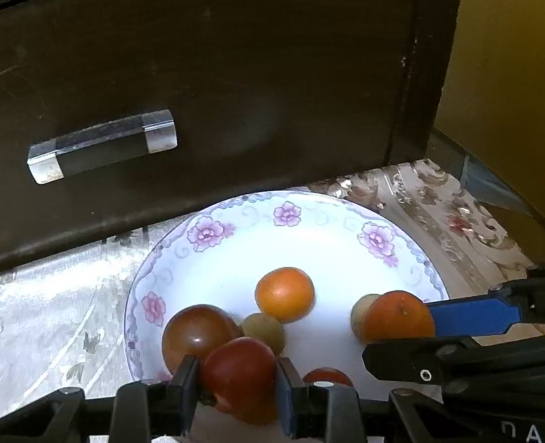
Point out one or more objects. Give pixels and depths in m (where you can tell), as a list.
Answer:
- white floral plate (287, 216): 0.256 m
- small tan fruit (362, 311)
- dark red tomato (239, 374): 0.132 m
- small red tomato (327, 377)

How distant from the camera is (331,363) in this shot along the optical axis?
197mm

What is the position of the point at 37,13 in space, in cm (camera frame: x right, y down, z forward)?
(-11.8, -11.7, 14.6)

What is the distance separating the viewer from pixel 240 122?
246mm

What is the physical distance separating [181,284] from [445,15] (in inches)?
11.19

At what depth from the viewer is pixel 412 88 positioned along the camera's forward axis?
10.95 inches

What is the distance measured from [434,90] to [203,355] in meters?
0.278

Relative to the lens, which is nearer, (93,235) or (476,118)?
(93,235)

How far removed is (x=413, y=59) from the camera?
259 millimetres

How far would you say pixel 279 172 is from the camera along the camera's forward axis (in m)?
0.286

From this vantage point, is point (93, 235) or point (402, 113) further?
point (402, 113)

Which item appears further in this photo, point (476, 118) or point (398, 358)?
point (476, 118)

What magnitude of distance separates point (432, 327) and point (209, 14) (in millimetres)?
201

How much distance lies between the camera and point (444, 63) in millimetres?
273

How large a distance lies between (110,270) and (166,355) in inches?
3.88

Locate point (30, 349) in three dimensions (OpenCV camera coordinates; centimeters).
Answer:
(-15.4, 7.7, 19.1)

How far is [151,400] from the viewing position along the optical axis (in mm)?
97

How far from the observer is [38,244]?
0.232 meters
